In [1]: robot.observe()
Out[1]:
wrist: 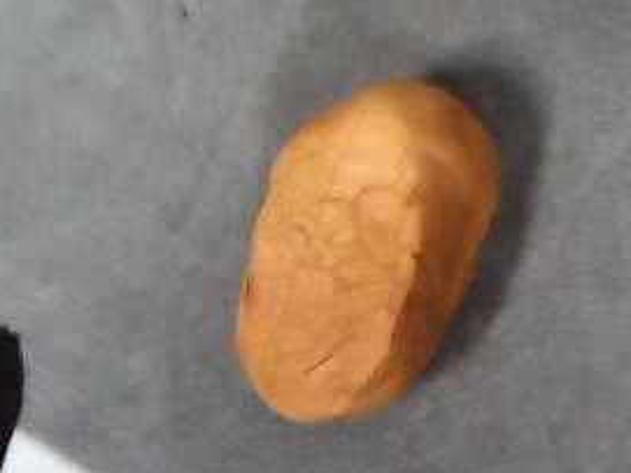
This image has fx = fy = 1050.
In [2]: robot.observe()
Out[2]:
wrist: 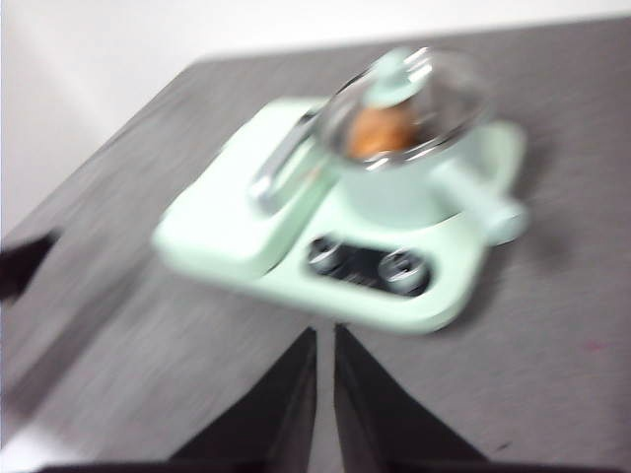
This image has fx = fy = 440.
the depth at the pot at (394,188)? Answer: Approximately 390 mm
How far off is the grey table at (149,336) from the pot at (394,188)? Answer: Approximately 341 mm
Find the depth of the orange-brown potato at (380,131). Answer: Approximately 416 mm
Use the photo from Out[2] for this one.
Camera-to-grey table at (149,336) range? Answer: Approximately 527 mm
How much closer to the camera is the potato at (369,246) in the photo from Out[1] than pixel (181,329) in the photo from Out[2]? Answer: 263 mm
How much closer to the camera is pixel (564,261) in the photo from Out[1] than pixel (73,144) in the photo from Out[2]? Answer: 1232 mm
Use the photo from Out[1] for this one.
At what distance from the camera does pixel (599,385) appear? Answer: Approximately 272 mm
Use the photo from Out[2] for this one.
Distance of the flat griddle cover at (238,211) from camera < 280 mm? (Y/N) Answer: N
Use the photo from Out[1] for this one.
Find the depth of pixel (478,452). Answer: Approximately 286 mm
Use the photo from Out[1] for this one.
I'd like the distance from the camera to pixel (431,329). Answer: Approximately 263 mm
